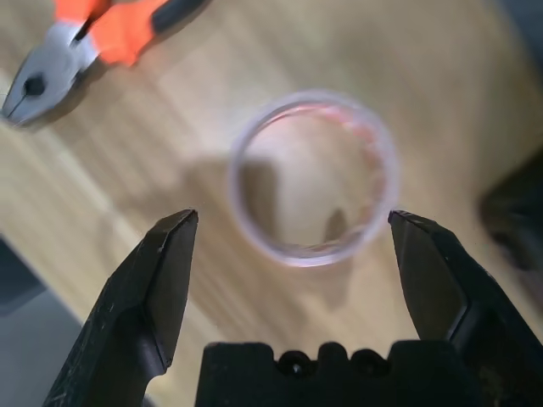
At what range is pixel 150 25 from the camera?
16.1 centimetres

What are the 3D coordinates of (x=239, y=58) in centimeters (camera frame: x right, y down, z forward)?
(-1.5, -7.5, 17.6)

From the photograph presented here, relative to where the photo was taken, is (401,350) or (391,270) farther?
(391,270)

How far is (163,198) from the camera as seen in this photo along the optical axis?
17.6 centimetres

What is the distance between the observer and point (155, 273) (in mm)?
84

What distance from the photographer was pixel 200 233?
17.9 centimetres

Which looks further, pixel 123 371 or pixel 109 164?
pixel 109 164

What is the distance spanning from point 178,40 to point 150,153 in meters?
0.060

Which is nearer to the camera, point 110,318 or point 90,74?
point 110,318

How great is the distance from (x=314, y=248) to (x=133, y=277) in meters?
0.119

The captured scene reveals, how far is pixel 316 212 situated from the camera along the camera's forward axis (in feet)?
0.609

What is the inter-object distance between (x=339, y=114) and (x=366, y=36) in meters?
0.045

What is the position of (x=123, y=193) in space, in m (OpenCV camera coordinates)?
(-0.075, -0.004, 0.173)

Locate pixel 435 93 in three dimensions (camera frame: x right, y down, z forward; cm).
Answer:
(9.4, -6.0, 18.9)

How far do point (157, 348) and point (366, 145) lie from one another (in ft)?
0.488

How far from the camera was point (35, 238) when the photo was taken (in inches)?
6.65

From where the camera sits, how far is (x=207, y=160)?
0.178 metres

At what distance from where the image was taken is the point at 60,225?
170 millimetres

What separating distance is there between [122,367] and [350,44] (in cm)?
18.1

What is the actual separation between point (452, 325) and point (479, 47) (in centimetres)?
17.7

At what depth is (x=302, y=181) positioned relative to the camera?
184 mm
